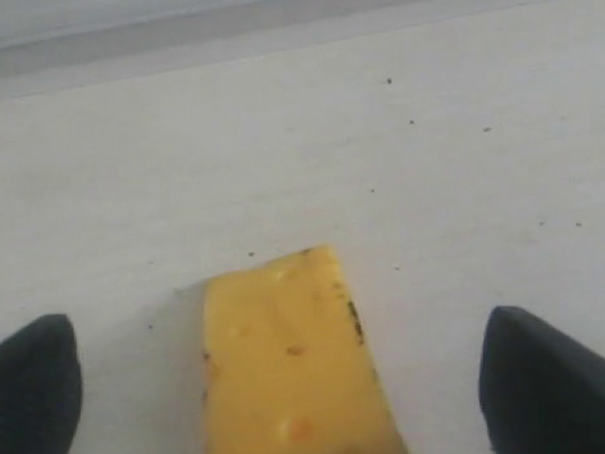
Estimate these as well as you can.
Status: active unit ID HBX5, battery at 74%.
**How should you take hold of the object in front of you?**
Grip it gently by its sides

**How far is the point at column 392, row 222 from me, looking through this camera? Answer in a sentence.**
In this image, the depth of the point at column 392, row 222 is roughly 6.4 inches.

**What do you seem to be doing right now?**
Reaching to grasp a yellow block

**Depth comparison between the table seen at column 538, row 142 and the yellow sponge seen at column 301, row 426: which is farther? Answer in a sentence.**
Between the table seen at column 538, row 142 and the yellow sponge seen at column 301, row 426, the more distant from the lens is the table.

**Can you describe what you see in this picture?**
A yellow block with brownish marks sits on a pale, speckled surface between two dark gripper fingers.

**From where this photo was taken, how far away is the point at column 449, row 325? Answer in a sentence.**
The picture puts the point at column 449, row 325 at a depth of 5.9 inches.

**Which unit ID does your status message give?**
The active unit ID is HBX5.

